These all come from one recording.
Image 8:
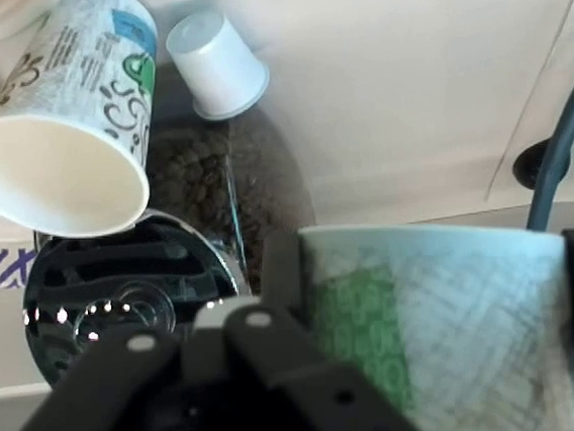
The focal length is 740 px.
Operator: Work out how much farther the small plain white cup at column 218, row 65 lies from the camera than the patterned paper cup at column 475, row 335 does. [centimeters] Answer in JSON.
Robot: {"answer_cm": 26.0}
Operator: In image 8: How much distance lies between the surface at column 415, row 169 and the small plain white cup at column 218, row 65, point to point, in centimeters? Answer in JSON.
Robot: {"answer_cm": 22.0}
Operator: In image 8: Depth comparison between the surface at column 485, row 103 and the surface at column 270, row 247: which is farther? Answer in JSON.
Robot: {"answer": "surface at column 485, row 103"}
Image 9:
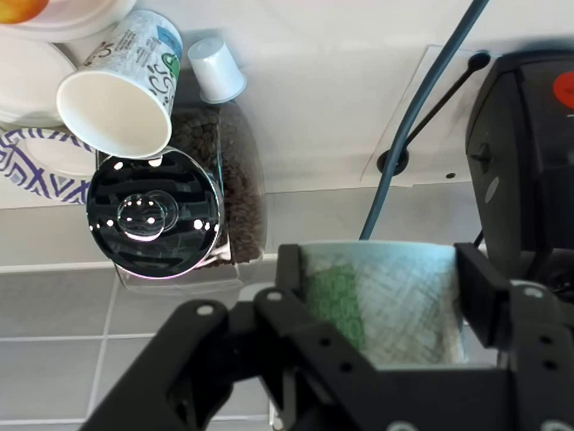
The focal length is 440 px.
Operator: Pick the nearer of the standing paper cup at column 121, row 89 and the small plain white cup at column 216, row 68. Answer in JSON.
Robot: {"answer": "standing paper cup"}
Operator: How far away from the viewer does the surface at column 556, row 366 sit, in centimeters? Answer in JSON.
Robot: {"answer_cm": 8.6}
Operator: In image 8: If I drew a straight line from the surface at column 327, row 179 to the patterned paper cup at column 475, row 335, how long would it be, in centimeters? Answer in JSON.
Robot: {"answer_cm": 43.5}
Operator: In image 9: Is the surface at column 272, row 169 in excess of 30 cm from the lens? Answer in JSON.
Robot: {"answer": true}
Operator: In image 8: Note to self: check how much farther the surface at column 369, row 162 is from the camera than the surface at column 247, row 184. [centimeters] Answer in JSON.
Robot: {"answer_cm": 13.2}
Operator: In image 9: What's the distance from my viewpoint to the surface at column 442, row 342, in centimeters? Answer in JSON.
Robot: {"answer_cm": 14.1}
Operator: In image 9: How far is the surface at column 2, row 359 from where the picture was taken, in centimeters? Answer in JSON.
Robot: {"answer_cm": 59.2}
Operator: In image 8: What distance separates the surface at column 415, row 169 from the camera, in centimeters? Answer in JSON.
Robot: {"answer_cm": 57.2}
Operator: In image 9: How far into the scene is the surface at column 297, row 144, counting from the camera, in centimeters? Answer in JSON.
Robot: {"answer_cm": 56.8}
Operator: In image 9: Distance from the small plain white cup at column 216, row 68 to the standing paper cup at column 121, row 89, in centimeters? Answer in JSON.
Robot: {"answer_cm": 10.2}
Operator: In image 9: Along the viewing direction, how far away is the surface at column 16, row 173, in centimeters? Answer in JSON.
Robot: {"answer_cm": 57.6}
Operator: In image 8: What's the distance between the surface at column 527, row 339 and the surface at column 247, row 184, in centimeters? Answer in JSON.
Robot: {"answer_cm": 29.3}
